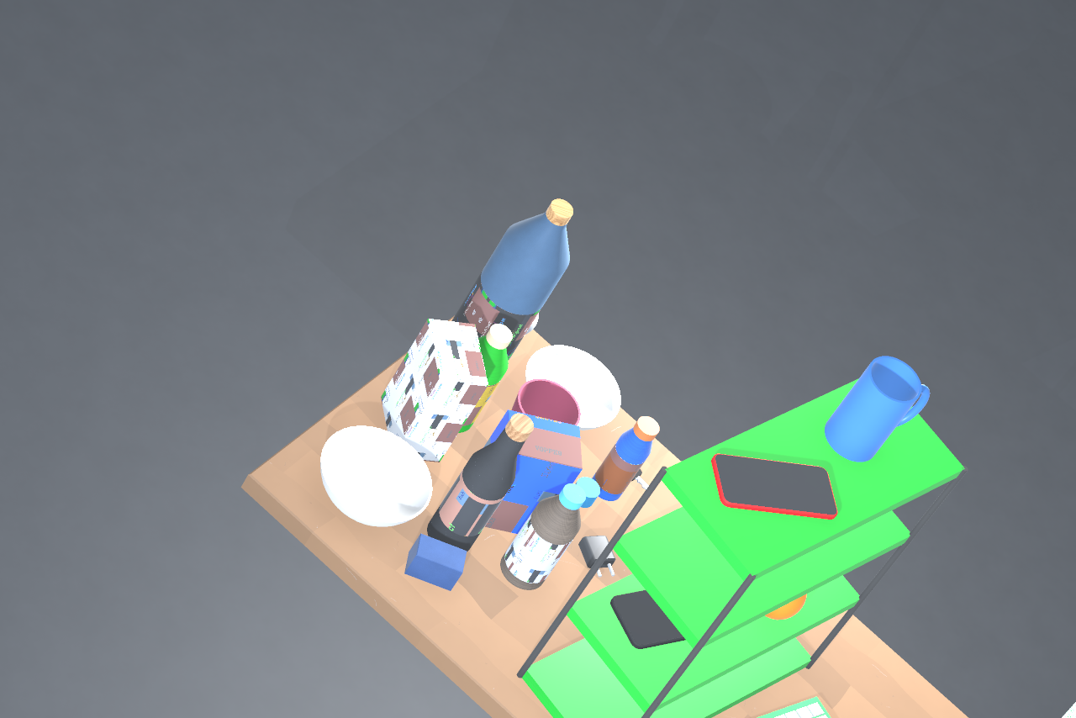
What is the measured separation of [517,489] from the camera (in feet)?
15.166

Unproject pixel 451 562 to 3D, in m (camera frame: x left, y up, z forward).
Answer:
(0.104, -0.246, 4.564)

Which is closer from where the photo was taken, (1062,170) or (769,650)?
(769,650)

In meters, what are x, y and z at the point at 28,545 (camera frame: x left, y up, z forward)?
(0.725, -0.265, 5.376)

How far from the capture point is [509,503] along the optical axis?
4.642 meters

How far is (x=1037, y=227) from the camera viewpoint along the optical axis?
6715 mm

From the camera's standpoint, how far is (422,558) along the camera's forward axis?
455.3 cm

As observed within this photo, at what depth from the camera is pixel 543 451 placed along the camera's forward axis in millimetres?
4589

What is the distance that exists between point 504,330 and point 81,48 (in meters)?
1.605

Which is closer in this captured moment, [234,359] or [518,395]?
[518,395]

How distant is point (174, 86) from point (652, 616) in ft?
6.235

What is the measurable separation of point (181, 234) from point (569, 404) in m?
1.294

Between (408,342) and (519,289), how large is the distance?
1264 mm

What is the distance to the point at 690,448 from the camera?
19.768ft

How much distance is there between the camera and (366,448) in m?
4.648

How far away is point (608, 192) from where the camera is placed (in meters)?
6.323

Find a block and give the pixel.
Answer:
(435, 562)

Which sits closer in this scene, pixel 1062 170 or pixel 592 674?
pixel 592 674
